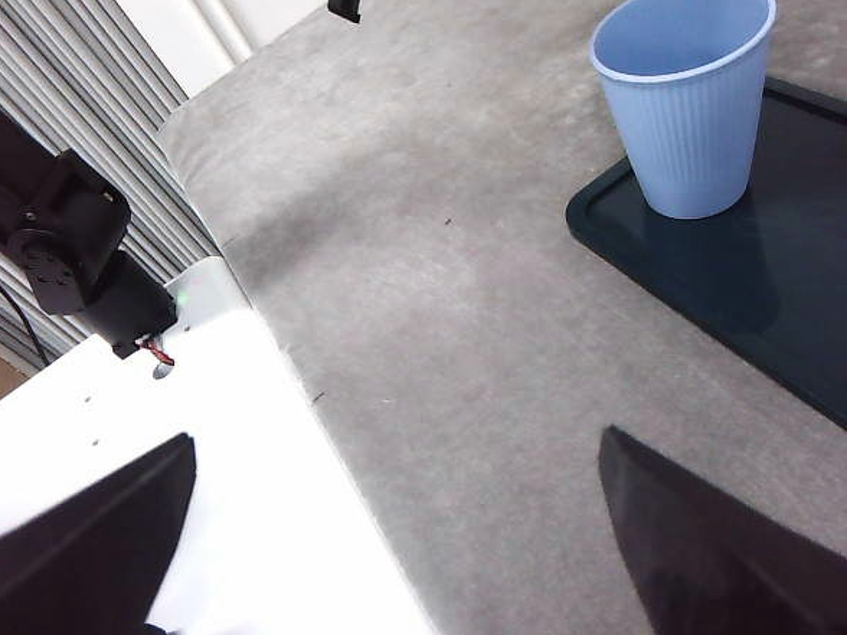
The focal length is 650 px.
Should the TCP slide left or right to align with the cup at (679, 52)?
Right, no doubt.

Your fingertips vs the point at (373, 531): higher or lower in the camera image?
The fingertips are higher in the camera image.

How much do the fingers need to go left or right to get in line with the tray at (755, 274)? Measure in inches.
Probably 7.2 in to the right.

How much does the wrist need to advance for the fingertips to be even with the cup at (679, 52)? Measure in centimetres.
The cup at (679, 52): 27.1 cm.

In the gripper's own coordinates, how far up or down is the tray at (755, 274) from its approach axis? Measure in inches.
Go 1.5 in down.

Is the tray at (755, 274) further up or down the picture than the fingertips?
The tray at (755, 274) is further up in the picture.

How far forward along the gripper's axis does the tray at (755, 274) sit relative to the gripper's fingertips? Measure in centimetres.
I'd say 21.1 cm.

